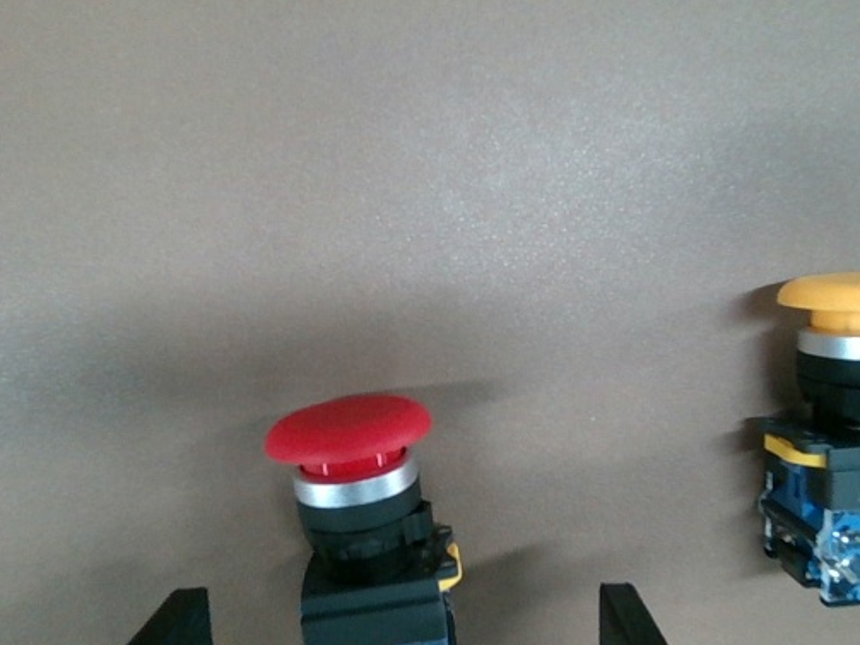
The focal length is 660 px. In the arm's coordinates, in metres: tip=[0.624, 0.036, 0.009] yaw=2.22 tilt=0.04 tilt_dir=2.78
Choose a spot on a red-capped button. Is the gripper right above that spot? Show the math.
Red-capped button: pixel (347, 438)
Going straight down, the gripper lands at: (404, 597)
Gap right in the image: about -0.011 m
Gap up in the image: about 0.043 m
Image right, in the arm's axes = (cos(yaw), sin(yaw)) = (cos(2.22), sin(2.22)) = (-0.605, 0.797)
Image up, in the arm's axes = (-sin(yaw), cos(yaw)) = (-0.797, -0.605)
Move = gap right * image right + gap up * image up = -0.011 * (-0.605, 0.797) + 0.043 * (-0.797, -0.605) = (-0.028, -0.035) m
New position = tip + move = (0.624, 0.036) + (-0.028, -0.035) = (0.596, 0.001) m
Distance to move = sqrt((-0.028)^2 + (-0.035)^2) = 0.045 m
Lined up (within 0.02 m)? 0.045 >= 0.02, so no
